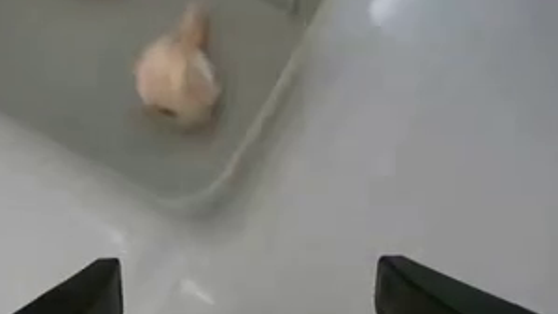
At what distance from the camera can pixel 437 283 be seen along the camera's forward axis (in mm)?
97

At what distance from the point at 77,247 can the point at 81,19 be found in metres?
0.126

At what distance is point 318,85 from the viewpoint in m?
0.324

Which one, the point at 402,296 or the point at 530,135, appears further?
the point at 530,135

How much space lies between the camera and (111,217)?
0.302m

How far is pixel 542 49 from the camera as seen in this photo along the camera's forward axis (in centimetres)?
33.3

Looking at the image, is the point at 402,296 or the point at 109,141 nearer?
the point at 402,296

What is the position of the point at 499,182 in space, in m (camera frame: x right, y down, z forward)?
(0.106, 0.013, 0.314)

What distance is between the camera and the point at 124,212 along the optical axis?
30.3 cm

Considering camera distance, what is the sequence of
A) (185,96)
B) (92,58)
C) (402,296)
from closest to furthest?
1. (402,296)
2. (185,96)
3. (92,58)

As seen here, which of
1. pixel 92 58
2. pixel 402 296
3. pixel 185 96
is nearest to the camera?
pixel 402 296

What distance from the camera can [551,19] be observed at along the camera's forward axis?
33.8cm

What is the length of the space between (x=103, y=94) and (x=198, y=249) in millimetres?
98

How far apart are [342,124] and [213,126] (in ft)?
0.216

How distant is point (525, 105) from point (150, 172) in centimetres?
19.2

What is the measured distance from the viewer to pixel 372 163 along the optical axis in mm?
315

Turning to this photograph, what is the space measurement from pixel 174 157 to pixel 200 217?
34mm

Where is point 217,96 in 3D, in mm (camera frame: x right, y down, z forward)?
(-32, -30, 302)

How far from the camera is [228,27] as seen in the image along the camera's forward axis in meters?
0.329

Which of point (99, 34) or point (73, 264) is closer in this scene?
point (73, 264)

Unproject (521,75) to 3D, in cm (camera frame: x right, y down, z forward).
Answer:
(12.1, -4.1, 32.9)

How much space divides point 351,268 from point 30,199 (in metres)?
0.168

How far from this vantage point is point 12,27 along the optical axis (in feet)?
1.060
